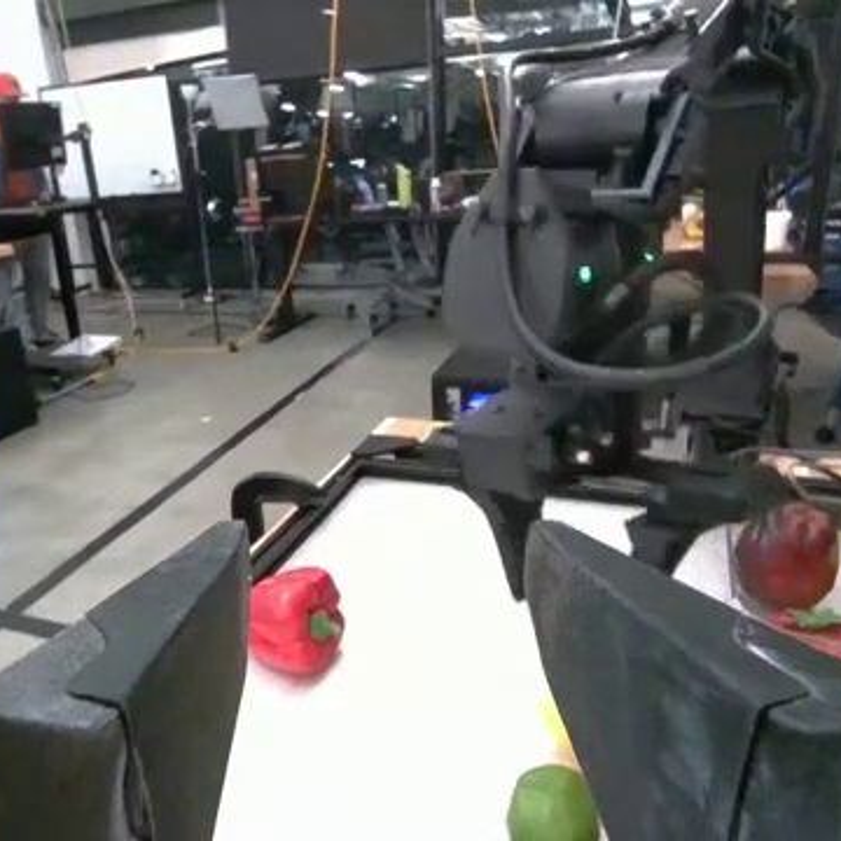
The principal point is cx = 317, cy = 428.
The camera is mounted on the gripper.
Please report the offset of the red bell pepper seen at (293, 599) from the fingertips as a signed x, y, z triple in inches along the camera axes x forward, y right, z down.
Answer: (16.5, -1.1, 4.0)
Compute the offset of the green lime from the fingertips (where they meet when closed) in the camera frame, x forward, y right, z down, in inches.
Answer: (10.3, 3.8, 6.6)
